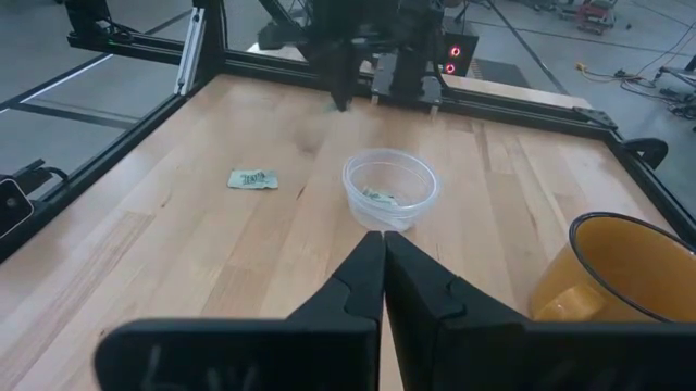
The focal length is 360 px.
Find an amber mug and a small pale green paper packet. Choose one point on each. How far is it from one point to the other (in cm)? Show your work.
Amber mug: pixel (620, 276), depth ~ 32.1 cm
Small pale green paper packet: pixel (245, 178), depth ~ 43.4 cm
Offset in the image plane ~ 38.7 cm
Depth offset = 43.4 - 32.1 = 11.3 cm
Total distance = sqrt(offset in the image plane**2 + depth offset**2) = sqrt(38.7**2 + 11.3**2) = 40.3 cm
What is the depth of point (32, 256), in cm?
31.8
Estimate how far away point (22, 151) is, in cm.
169.4
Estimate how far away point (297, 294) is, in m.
0.32
